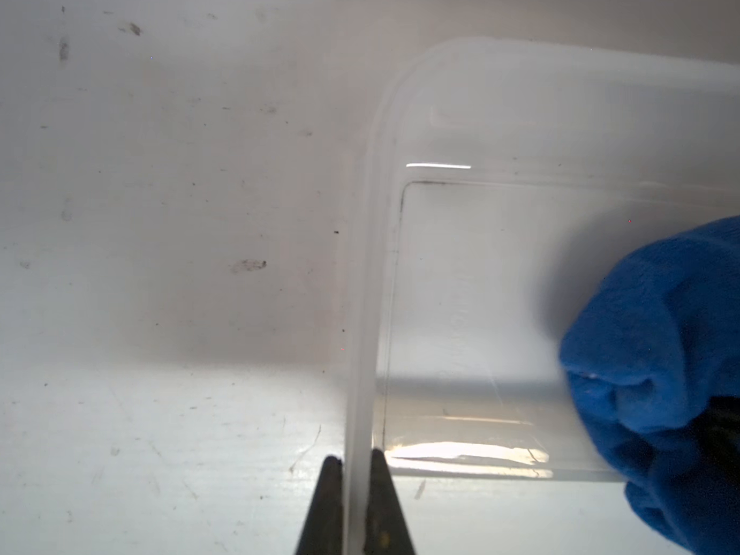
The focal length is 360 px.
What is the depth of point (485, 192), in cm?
13.1
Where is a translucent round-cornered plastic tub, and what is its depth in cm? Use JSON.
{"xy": [549, 156], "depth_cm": 13.1}
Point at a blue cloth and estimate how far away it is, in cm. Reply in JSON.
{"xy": [728, 304], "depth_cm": 10.7}
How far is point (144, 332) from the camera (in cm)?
13.3
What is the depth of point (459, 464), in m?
0.142
